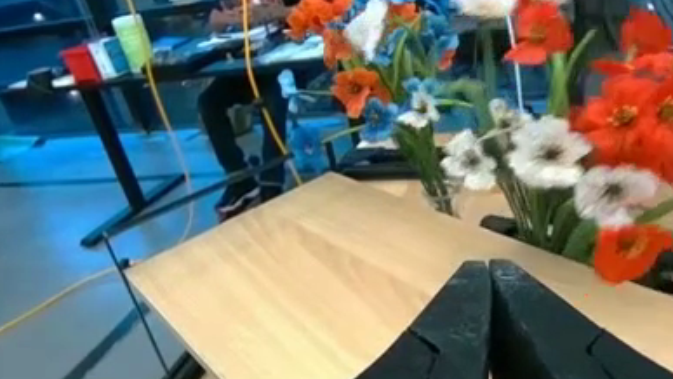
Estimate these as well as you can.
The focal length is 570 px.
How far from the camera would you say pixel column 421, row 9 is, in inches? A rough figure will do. 16
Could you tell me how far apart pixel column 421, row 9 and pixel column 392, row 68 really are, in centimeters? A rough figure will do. 5
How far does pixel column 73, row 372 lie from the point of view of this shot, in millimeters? 1966
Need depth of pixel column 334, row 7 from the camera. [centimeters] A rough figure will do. 43
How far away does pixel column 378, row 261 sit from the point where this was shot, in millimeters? 385
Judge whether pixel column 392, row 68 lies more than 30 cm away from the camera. Yes
